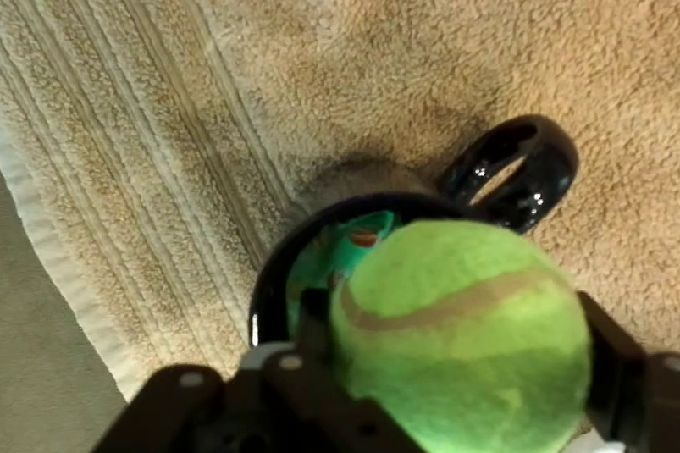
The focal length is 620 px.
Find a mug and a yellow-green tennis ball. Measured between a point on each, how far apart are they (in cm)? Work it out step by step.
Mug: pixel (365, 189), depth: about 18.0 cm
Yellow-green tennis ball: pixel (459, 320), depth: about 13.1 cm
Gap in the image plane: about 3.7 cm
Depth gap = 18.0 - 13.1 = 4.9 cm
Total distance = sqrt(gap in the image plane^2 + depth gap^2) = sqrt(3.7^2 + 4.9^2) = 6.1 cm
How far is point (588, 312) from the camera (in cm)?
14.6
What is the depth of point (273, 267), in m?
0.18
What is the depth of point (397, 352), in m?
0.13
